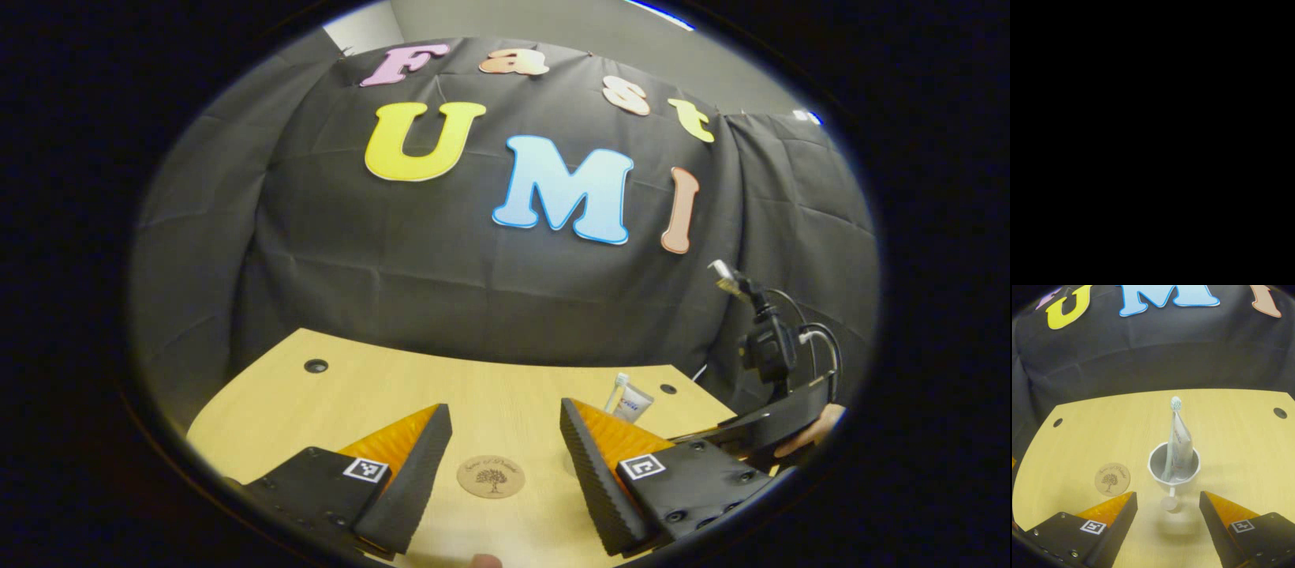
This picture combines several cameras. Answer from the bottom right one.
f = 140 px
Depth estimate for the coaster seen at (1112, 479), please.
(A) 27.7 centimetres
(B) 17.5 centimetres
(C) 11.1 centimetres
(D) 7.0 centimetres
(A)
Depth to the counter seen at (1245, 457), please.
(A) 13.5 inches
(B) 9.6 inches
(B)
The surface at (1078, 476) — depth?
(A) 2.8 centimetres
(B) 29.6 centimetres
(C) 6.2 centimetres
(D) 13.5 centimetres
(B)
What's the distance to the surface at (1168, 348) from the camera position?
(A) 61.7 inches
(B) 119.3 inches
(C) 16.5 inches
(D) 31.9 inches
(C)
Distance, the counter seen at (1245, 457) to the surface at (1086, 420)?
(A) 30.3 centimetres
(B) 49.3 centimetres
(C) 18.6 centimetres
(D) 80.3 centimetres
(B)
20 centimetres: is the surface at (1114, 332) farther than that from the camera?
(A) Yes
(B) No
(A)
